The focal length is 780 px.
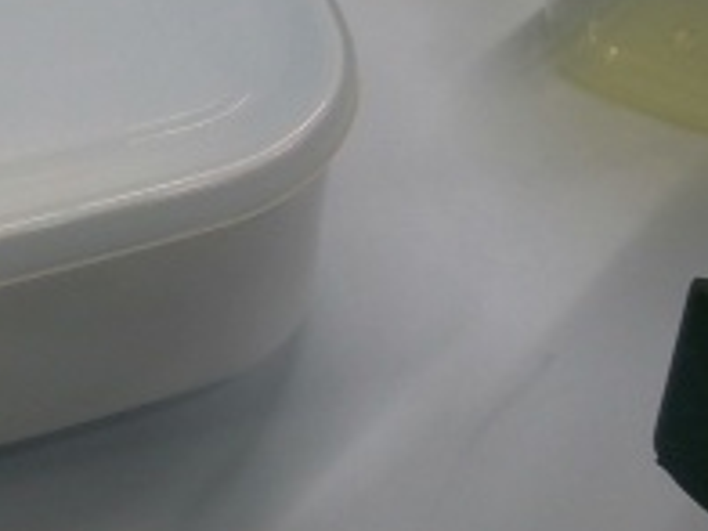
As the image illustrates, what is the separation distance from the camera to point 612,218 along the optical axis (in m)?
0.190

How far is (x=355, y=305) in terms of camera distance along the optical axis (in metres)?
0.167

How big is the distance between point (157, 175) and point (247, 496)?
6.7cm

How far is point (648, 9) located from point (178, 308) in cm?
17.7

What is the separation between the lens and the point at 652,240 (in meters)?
0.187

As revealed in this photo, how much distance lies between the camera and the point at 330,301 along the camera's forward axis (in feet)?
0.549

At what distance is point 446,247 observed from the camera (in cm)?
18.0

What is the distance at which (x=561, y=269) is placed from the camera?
179mm

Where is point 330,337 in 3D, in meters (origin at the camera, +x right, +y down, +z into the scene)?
(-0.005, 0.015, 0.161)

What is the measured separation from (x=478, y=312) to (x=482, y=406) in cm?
2.2

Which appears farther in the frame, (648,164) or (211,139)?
(648,164)

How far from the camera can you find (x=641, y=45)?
230 millimetres

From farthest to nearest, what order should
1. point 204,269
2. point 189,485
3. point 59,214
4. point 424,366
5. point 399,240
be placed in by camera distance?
point 399,240 > point 424,366 > point 189,485 > point 204,269 > point 59,214

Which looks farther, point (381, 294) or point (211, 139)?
point (381, 294)

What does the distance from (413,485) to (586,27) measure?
14.9 cm

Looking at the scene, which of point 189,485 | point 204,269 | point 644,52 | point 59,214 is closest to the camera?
point 59,214

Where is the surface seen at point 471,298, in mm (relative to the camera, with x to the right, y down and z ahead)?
(24, 7, 172)

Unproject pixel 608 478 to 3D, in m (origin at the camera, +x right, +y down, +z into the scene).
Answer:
(0.046, 0.039, 0.149)

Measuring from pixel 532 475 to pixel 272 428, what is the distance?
49 millimetres

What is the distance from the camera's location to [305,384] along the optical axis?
15.4 centimetres

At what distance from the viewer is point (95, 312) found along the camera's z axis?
11.4 cm

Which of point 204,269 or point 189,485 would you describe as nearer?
point 204,269

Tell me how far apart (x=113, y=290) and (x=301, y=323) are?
5.1 cm
